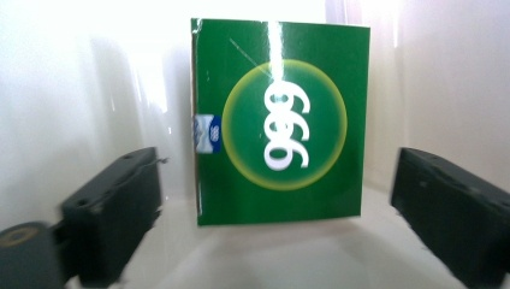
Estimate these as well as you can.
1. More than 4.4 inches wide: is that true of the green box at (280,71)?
no
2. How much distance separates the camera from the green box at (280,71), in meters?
0.114 meters
